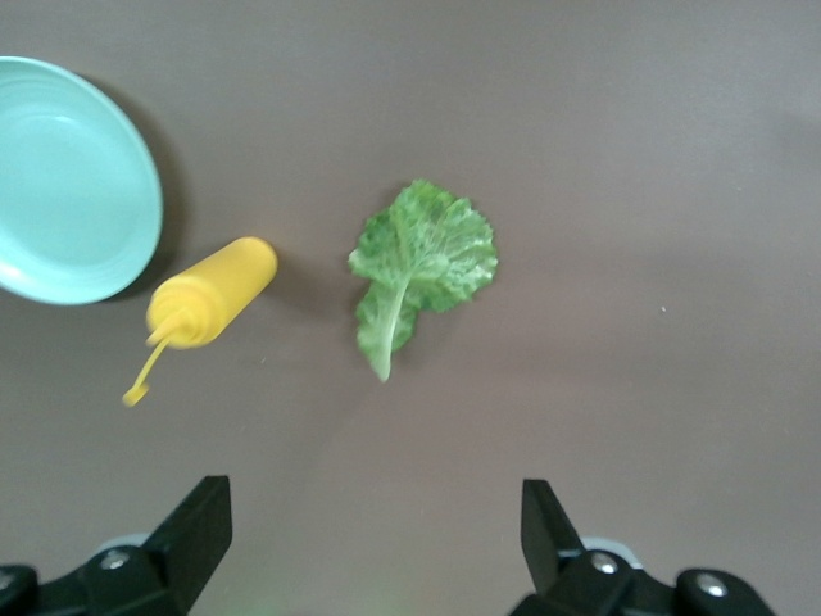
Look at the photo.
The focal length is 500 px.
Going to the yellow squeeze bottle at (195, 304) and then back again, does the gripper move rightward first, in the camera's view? No
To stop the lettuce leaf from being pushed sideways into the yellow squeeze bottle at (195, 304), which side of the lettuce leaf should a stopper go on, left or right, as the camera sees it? Left
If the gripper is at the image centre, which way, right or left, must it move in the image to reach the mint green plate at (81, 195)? Left
